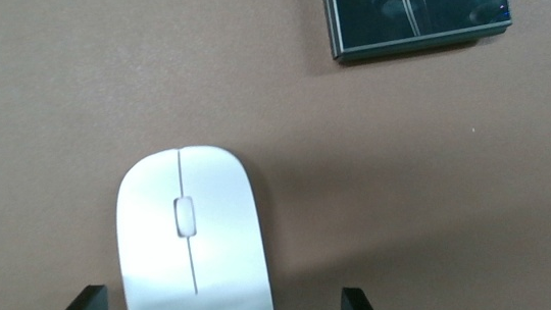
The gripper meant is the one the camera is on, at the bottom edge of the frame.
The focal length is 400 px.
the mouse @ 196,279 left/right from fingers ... Left by 1.1 cm.
